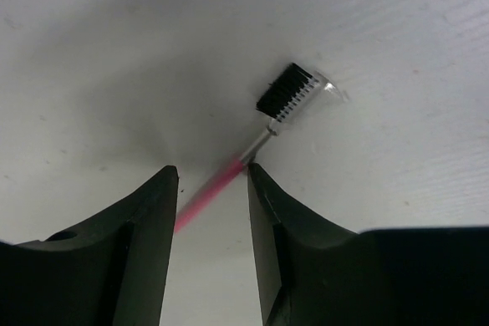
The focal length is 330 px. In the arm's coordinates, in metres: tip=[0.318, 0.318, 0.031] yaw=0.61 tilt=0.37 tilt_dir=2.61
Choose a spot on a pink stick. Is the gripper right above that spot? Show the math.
Pink stick: pixel (223, 179)
Where the gripper would land: (213, 167)
Error right in the picture ≈ 0.004 m
Error up in the picture ≈ -0.006 m
Picture right, in the arm's axes = (cos(yaw), sin(yaw)) = (cos(0.61), sin(0.61)) = (0.820, 0.573)
Picture up, in the arm's axes = (-sin(yaw), cos(yaw)) = (-0.573, 0.820)
Move = error right * picture right + error up * picture up = 0.004 * (0.820, 0.573) + (-0.006) * (-0.573, 0.820) = (0.007, -0.003) m
Goal = tip + move = (0.318, 0.318) + (0.007, -0.003) = (0.325, 0.315) m
Length of the move = sqrt(0.007^2 + (-0.003)^2) = 0.008 m
Lined up (within 0.02 m)? 0.008 < 0.02, so yes
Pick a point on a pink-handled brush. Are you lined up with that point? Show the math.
Pink-handled brush: pixel (295, 88)
Where the gripper would land: (213, 167)
Error right in the picture ≈ 0.032 m
Error up in the picture ≈ 0.041 m
Picture right, in the arm's axes = (cos(yaw), sin(yaw)) = (cos(0.61), sin(0.61)) = (0.820, 0.573)
Picture up, in the arm's axes = (-sin(yaw), cos(yaw)) = (-0.573, 0.820)
Move = error right * picture right + error up * picture up = 0.032 * (0.820, 0.573) + 0.041 * (-0.573, 0.820) = (0.003, 0.052) m
Goal = tip + move = (0.318, 0.318) + (0.003, 0.052) = (0.321, 0.370) m
Length of the move = sqrt(0.003^2 + 0.052^2) = 0.052 m
Lined up (within 0.02 m)? 0.052 >= 0.02, so no
